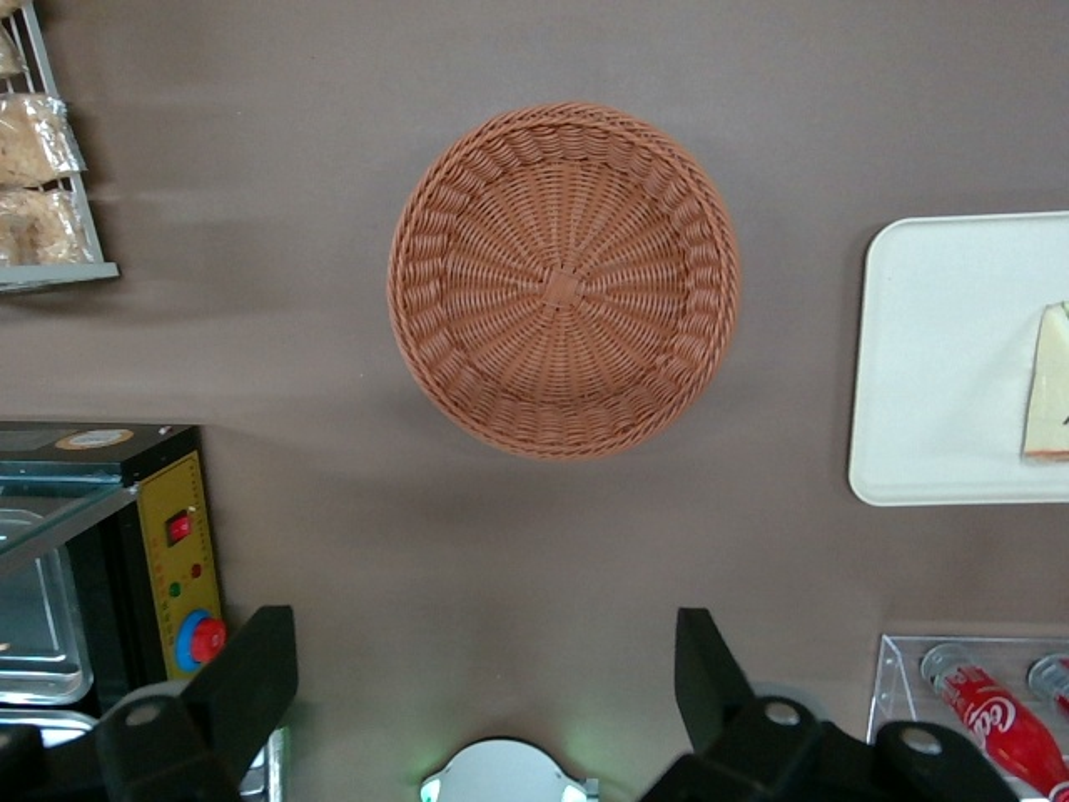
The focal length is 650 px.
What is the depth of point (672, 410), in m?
0.558
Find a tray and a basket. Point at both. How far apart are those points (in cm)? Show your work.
Tray: at (959, 288), depth: about 57.0 cm
Basket: at (565, 263), depth: about 57.5 cm
Gap in the image plane: about 35.0 cm
Depth gap = 57.5 - 57.0 = 0.5 cm
Straight-line distance = sqrt(gap in the image plane^2 + depth gap^2) = sqrt(35.0^2 + 0.5^2) = 35.0 cm
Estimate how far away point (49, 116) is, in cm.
54.9
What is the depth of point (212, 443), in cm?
65.3
